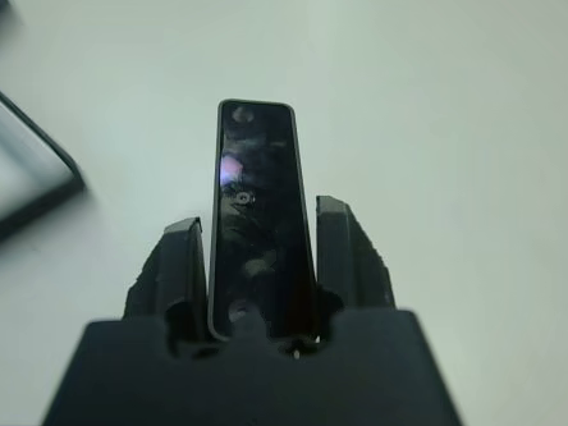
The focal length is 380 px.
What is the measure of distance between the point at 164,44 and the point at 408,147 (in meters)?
0.168

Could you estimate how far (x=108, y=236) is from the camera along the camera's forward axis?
0.158 meters

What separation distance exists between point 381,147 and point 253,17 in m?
0.147

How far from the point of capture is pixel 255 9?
0.286 meters

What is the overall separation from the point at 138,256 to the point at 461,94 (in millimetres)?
211

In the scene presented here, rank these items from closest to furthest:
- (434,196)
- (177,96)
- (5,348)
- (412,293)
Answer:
(5,348) < (412,293) < (434,196) < (177,96)

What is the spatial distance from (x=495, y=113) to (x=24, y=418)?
271mm

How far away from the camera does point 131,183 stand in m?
0.177

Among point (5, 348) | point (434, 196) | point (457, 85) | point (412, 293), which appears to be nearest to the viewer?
point (5, 348)

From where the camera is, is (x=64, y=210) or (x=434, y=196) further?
(x=434, y=196)

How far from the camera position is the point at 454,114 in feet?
0.756

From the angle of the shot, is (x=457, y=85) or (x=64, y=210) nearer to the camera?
(x=64, y=210)

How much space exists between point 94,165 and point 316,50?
0.162 meters

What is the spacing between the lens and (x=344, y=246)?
9.2 cm

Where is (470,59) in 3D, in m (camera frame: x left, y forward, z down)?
(-0.125, 0.269, -0.103)

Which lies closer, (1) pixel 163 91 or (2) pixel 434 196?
(2) pixel 434 196

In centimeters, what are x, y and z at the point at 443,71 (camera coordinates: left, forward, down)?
(-10.3, 25.8, -9.2)

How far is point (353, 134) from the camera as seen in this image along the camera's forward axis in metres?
0.212

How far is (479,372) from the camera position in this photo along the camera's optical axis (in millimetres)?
140

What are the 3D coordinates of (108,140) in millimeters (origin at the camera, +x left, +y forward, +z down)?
(91, 193, -38)

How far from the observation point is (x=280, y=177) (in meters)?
0.123

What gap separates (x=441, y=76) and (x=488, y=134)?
55 millimetres

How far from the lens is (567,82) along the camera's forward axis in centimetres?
26.2
